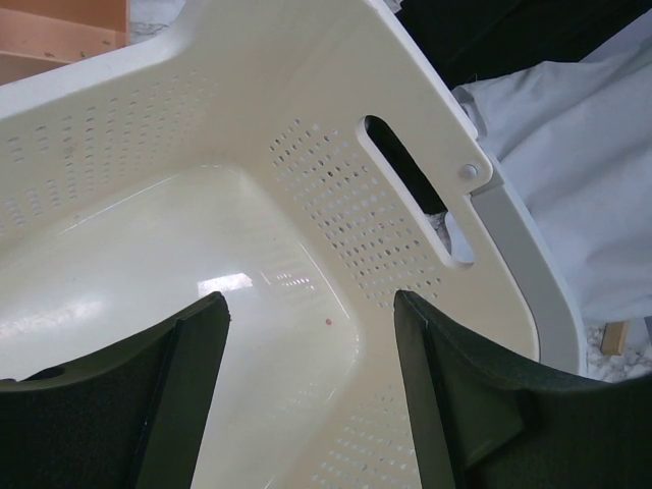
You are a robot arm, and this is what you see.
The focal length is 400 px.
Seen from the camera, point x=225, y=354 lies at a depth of 31 centimetres.
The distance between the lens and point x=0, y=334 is 24 centimetres.
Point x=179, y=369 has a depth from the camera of 10 centimetres.
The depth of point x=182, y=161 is 30 centimetres.
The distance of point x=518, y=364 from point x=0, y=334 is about 29 centimetres.
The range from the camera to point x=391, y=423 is 29 centimetres.
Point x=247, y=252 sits 33 centimetres from the camera.
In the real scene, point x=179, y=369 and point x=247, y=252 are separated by 24 centimetres, point to point.
